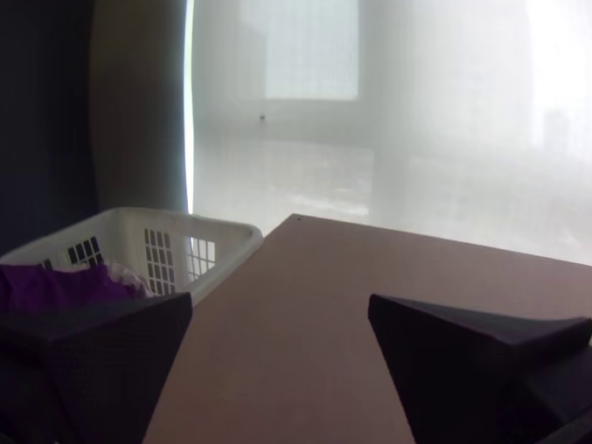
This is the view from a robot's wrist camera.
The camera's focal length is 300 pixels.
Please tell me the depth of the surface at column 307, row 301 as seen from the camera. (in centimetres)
Its depth is about 33.7 cm.
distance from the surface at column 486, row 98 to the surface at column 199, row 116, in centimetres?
It comes to 72.4 cm.
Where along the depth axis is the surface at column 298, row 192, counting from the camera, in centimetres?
The camera is 73.3 cm from the surface at column 298, row 192.
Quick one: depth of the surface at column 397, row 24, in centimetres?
Depth: 53.4 cm.
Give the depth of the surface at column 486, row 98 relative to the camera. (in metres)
0.518 m.
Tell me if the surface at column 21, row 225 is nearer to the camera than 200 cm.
Yes.
